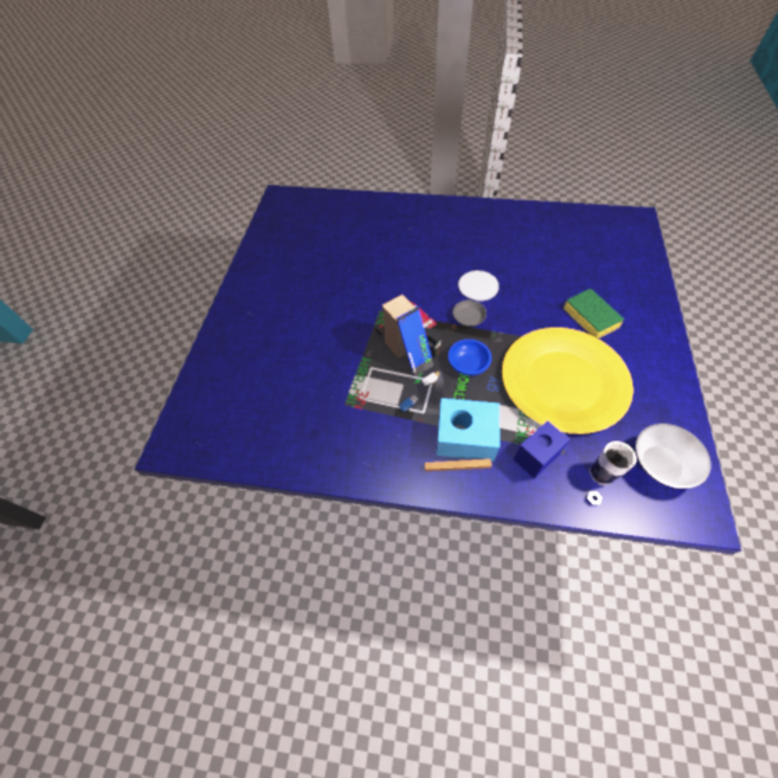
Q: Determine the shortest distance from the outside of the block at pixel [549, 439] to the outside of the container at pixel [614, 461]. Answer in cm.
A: 5.3
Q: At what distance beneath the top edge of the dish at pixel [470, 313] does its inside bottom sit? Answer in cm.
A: 1.3
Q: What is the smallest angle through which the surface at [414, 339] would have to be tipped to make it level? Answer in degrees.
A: 66
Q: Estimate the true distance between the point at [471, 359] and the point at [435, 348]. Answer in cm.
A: 8.3
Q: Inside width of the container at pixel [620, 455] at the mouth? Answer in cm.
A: 4.4
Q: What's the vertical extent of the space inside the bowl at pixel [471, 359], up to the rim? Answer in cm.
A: 2.3
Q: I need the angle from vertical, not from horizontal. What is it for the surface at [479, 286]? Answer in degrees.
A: 90
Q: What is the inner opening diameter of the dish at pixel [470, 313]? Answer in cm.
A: 6.9
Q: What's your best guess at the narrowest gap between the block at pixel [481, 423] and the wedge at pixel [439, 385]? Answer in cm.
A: 2.1
